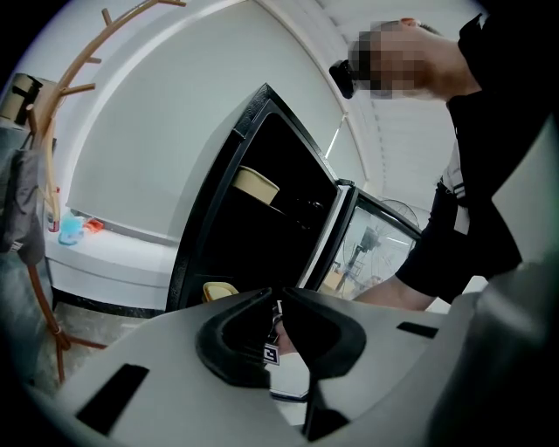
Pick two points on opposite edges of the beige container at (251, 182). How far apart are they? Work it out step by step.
Actual span ≈ 4.4 cm
Edges: (250, 194), (261, 175)
Apparent span = √((261 − 250)² + (194 − 175)²) = 22 px
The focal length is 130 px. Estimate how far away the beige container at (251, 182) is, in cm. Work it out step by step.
Distance from the camera = focal length × actual span / apparent span = 130 × 4.4 / 22 = 26.0 cm
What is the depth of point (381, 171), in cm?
239.4
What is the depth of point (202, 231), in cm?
17.6
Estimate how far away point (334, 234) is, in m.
0.370
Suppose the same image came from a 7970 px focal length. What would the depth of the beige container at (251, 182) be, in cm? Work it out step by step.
Distance from the camera = focal length × actual span / apparent span = 7970 × 4.4 / 22 = 1594.0 cm
